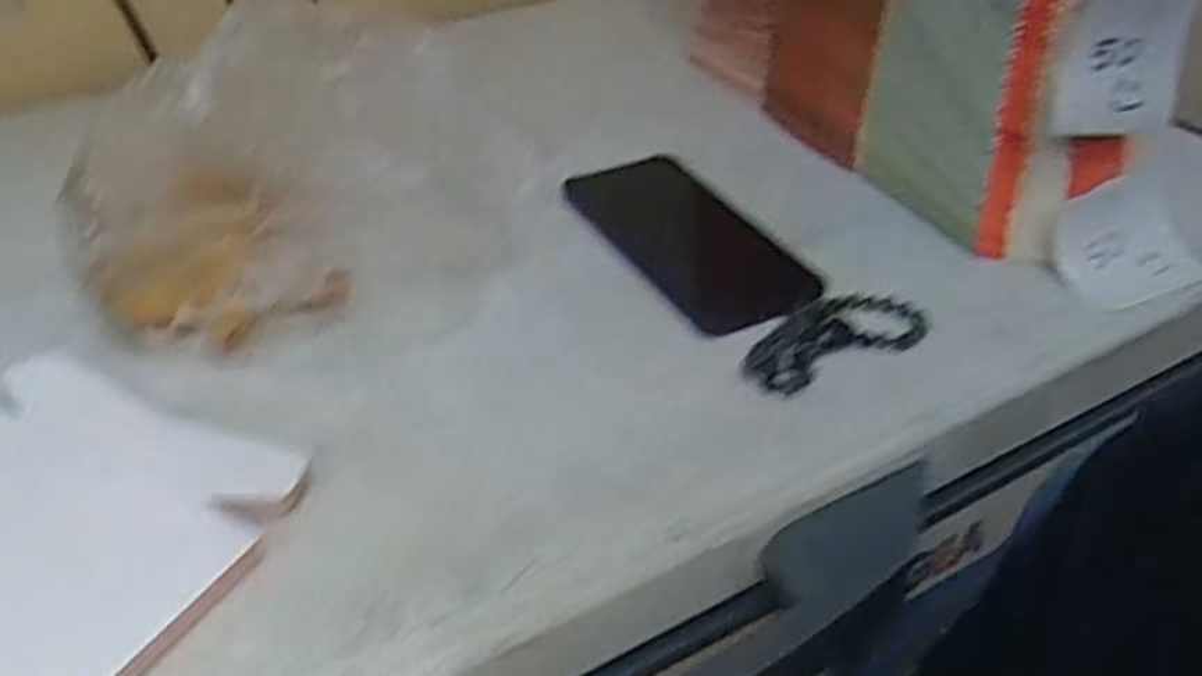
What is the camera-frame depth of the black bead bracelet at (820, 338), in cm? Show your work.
Edges: (741, 373), (915, 305)
Actual size across the view ~ 9.2 cm
Size in pixels = sqrt((915 - 741)**2 + (373 - 305)**2) = 187 px
Focal length ~ 1000 px
Depth = focal length * actual size / size in pixels = 1000 * 9.2 / 187 = 49.2 cm
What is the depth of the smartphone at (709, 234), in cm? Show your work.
Edges: (590, 172), (773, 318)
Actual size across the view ~ 13.4 cm
Size in pixels = sqrt((773 - 590)**2 + (318 - 172)**2) = 234 px
Depth = focal length * actual size / size in pixels = 1000 * 13.4 / 234 = 57.3 cm
